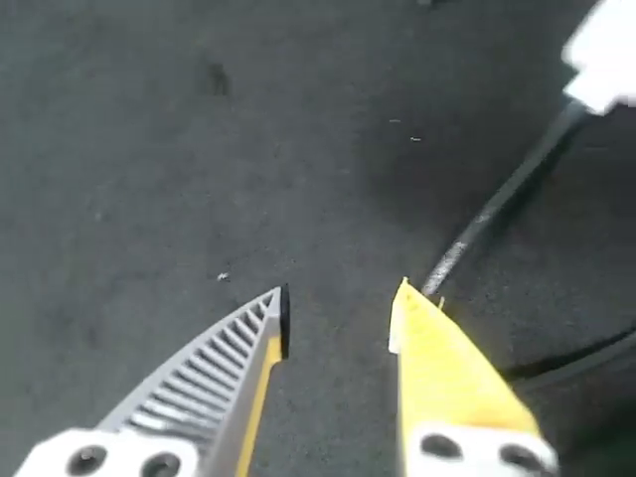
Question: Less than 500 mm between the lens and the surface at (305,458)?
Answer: yes

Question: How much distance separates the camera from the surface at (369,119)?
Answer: 160 mm

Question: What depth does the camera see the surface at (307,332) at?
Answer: 181 mm

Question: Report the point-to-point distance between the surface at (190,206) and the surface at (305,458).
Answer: 117 mm

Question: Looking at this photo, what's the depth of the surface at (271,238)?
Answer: 178 mm

